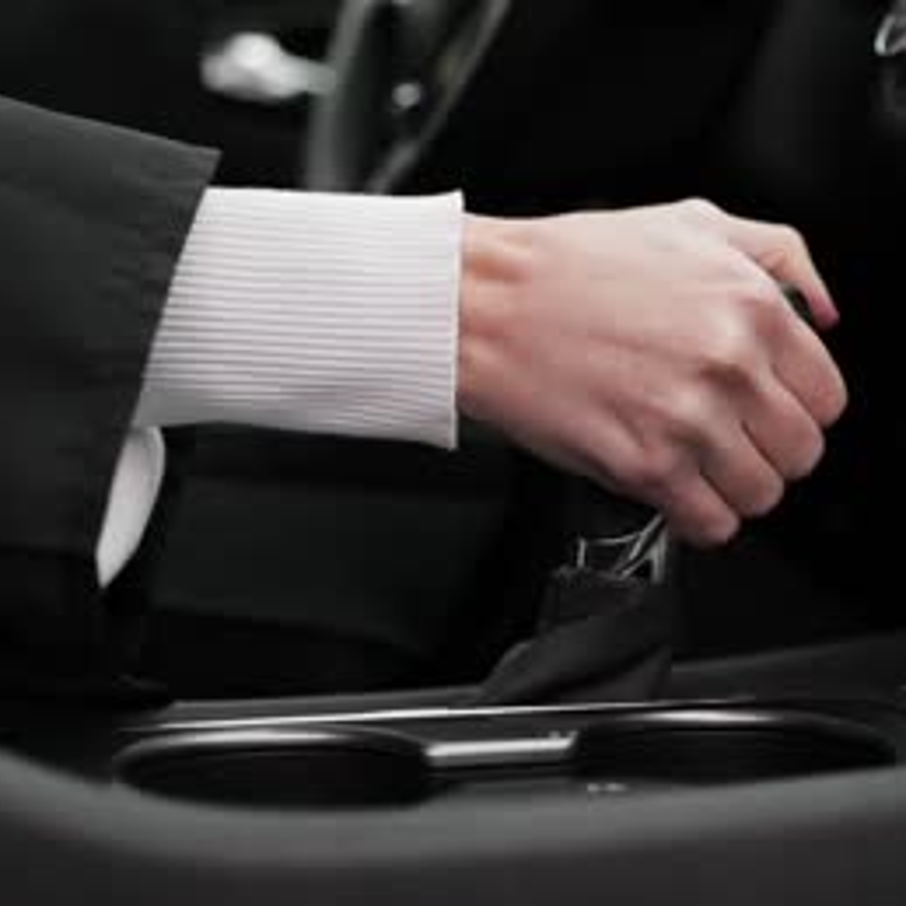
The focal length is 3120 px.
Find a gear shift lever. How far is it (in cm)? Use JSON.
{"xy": [603, 606], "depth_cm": 94.9}
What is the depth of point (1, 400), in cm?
77.7
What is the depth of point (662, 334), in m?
0.841
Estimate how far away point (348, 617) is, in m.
1.149
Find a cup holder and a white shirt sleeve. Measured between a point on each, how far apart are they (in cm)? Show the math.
Cup holder: at (725, 746), depth: about 90.8 cm
White shirt sleeve: at (299, 334), depth: about 83.9 cm
Difference in the image plane: about 16.6 cm
Depth difference = 90.8 - 83.9 = 6.9 cm
Straight-line distance = sqrt(difference in the image plane^2 + depth difference^2) = sqrt(16.6^2 + 6.9^2) = 18.0 cm
